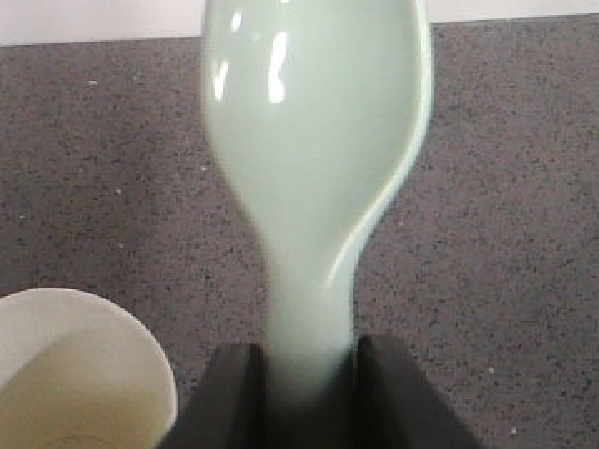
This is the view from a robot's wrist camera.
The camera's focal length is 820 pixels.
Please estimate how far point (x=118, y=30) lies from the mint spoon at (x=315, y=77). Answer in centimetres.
42.9
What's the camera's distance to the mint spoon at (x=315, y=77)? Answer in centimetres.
12.8
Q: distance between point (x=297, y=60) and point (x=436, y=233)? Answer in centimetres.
37.1
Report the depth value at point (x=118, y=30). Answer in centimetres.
52.7
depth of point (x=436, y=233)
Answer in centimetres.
49.0
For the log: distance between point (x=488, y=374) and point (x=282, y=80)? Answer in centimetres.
34.9
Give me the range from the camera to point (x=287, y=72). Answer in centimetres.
12.9
